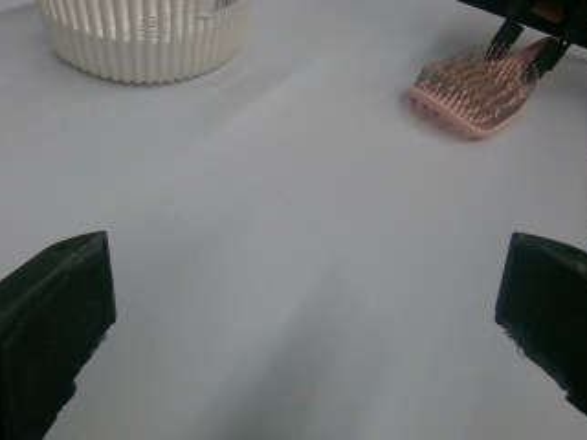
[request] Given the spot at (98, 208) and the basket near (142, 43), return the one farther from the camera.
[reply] basket near (142, 43)
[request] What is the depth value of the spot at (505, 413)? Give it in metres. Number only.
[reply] 0.172
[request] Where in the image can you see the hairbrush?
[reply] (476, 87)
